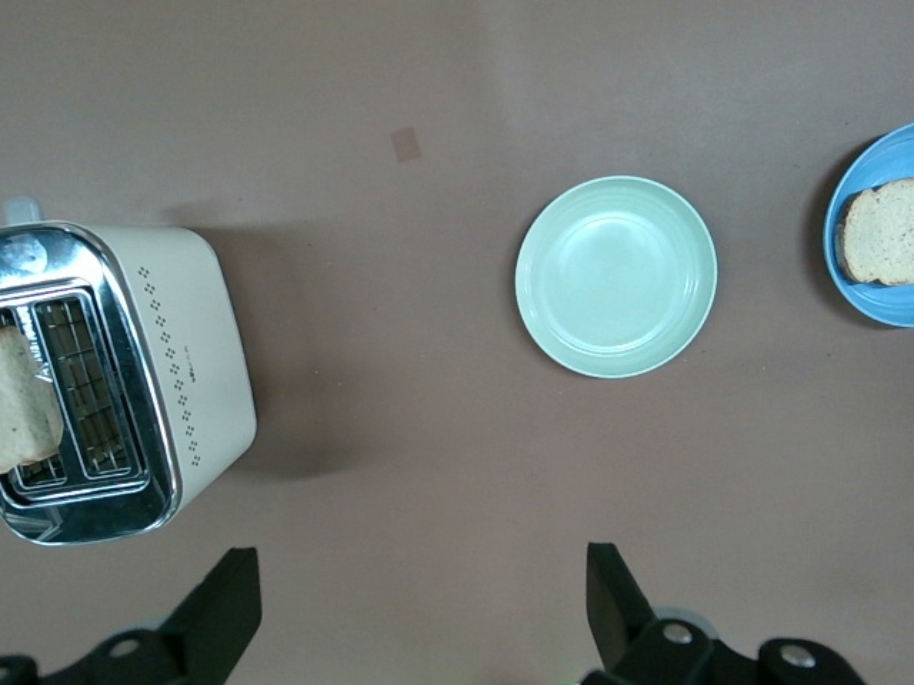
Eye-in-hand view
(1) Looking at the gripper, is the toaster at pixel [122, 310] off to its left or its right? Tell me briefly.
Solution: Going by the photo, left.
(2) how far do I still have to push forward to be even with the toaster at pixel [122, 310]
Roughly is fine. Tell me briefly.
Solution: About 0.25 meters, forward only.
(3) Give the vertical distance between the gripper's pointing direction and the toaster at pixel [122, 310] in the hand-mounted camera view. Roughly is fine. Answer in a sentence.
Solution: The toaster at pixel [122, 310] is 0.07 meters up.
